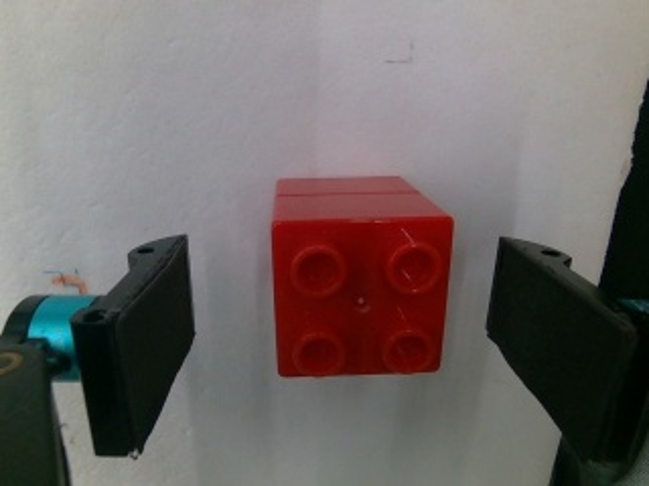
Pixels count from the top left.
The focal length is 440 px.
Question: The red block @ (359, 294) vs pixel (242, 191): is the first one nearer the camera? Yes or no?
Answer: yes

Question: Could you tell me how far apart the white table @ (21, 122) and the red block @ (359, 294) really are? (in centimeters) Number only.
Answer: 9.4

Question: If I drew a straight line from pixel (416, 450) to pixel (63, 225), how long would it be? (in centimeters) Number only.
Answer: 12.3

Question: Pixel (416, 450) or pixel (55, 98): which one is farther away from the camera?
Answer: pixel (416, 450)

